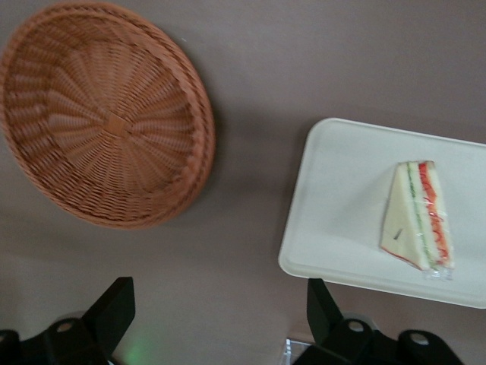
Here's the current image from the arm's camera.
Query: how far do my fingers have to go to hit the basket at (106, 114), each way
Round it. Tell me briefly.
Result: Head 18 centimetres to the left, 11 centimetres up and 28 centimetres forward.
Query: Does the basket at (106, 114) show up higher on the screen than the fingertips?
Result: Yes.
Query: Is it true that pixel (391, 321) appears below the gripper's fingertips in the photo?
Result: Yes.
